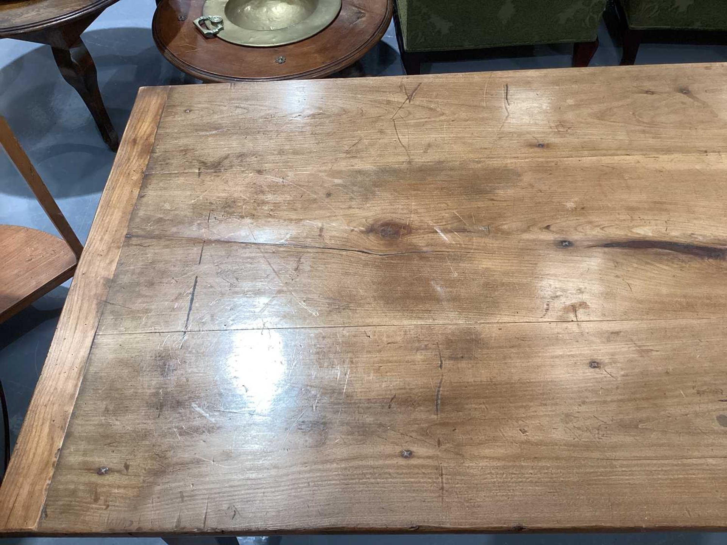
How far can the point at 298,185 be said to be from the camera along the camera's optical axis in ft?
2.85

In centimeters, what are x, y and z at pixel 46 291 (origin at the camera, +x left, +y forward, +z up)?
(74, 134, -4)

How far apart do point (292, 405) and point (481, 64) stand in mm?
1653

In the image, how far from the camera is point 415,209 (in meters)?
0.84

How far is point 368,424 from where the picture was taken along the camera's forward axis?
25.7 inches

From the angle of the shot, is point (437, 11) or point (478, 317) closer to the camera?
point (478, 317)

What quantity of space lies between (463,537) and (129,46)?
1.98 meters

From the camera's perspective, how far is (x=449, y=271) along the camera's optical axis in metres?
0.77

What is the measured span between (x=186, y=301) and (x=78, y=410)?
0.59 ft

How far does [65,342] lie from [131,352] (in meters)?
0.09

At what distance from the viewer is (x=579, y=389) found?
67 centimetres

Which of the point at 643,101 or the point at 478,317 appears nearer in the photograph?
the point at 478,317

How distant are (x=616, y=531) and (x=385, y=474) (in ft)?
0.80

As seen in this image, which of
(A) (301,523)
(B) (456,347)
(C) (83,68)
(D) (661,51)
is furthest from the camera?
(D) (661,51)

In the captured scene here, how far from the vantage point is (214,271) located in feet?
2.57

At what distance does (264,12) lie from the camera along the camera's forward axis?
166 centimetres

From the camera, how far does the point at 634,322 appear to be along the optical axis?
0.72 metres

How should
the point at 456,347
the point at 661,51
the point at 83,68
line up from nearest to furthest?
the point at 456,347, the point at 83,68, the point at 661,51

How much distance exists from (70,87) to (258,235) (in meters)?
1.58

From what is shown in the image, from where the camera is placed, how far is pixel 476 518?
592 millimetres

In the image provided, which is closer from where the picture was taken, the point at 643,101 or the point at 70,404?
the point at 70,404

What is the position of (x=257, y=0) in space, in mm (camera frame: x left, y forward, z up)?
(309, 1682, 795)

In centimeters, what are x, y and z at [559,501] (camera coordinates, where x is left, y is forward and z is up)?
(-20, 60, -24)
